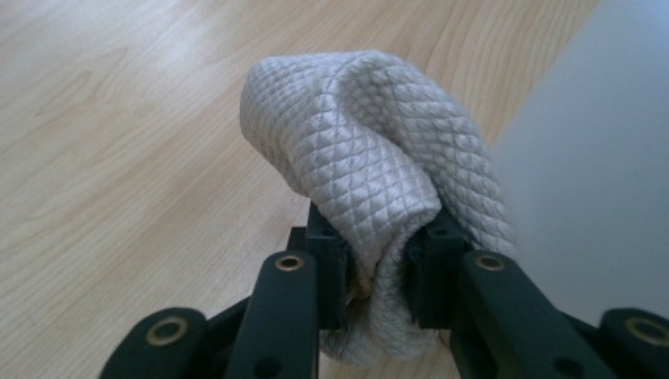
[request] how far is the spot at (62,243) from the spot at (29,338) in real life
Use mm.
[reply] ~37 mm
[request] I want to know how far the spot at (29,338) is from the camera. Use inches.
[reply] ~5.1 in
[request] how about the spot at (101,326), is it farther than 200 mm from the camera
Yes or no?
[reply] no
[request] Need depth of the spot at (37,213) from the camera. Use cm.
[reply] ~15.2 cm
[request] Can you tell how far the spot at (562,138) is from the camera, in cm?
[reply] ~18.6 cm
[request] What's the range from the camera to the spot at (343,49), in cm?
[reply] ~21.1 cm
